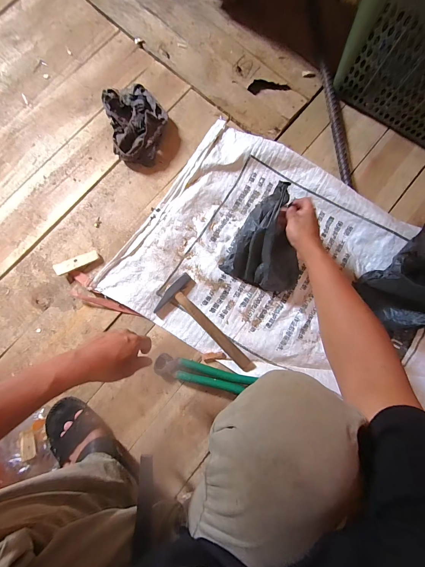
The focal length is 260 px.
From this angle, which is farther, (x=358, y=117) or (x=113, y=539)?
(x=358, y=117)

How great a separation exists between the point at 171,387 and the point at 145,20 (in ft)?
3.23

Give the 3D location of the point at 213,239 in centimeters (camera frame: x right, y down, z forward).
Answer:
(0.1, -11.0, 64.5)

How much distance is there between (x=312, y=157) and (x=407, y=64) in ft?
0.81

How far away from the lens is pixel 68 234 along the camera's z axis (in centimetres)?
63.3

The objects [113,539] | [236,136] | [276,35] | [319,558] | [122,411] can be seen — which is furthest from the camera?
[276,35]

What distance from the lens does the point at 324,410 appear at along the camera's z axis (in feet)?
0.72

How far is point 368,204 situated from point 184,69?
61.7 centimetres

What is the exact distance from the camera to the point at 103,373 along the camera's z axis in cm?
34.0

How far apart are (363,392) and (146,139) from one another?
0.68m

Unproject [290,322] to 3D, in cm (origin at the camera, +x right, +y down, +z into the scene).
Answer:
(18.8, 9.3, 61.7)

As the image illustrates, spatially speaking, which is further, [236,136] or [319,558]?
[236,136]

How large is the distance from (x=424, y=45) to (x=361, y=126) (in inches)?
8.38

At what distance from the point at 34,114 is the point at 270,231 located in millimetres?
691

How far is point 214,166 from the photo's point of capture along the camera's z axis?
66.3 cm

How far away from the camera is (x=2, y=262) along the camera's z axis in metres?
0.61

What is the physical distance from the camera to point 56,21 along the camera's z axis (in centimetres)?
70.1

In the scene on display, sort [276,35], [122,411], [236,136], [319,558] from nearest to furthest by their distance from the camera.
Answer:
[319,558]
[122,411]
[236,136]
[276,35]

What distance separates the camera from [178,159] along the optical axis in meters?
0.67

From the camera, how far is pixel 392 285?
51.9cm

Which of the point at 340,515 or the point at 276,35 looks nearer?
the point at 340,515

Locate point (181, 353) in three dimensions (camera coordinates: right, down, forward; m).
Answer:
(-0.072, 0.163, 0.594)

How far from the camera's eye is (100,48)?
0.70 meters
